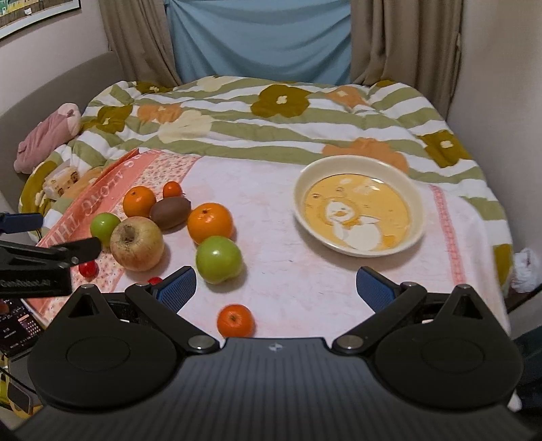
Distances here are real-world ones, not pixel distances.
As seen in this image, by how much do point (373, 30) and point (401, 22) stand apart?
0.536ft

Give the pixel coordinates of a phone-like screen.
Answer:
(19,326)

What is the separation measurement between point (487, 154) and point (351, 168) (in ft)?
3.158

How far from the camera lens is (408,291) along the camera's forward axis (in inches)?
3.16

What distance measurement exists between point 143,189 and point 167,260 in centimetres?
12.9

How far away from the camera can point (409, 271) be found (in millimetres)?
287

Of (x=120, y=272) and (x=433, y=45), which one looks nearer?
(x=120, y=272)

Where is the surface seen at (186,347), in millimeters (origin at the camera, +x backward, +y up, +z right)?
(-56, -35, -23)

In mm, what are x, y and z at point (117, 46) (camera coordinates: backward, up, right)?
(-1195, 1111, -1068)

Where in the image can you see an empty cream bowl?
[359,210]

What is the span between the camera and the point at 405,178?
36.2 cm

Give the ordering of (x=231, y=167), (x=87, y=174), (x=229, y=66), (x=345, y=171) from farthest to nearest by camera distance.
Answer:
(x=229, y=66) > (x=87, y=174) > (x=231, y=167) > (x=345, y=171)

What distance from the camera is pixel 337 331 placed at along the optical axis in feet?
0.799

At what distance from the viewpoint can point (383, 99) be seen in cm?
103.7

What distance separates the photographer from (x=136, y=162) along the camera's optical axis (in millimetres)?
487

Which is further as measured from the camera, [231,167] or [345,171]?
[231,167]

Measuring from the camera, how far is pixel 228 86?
1163mm

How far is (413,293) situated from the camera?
78 mm

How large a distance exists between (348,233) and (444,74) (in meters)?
1.356
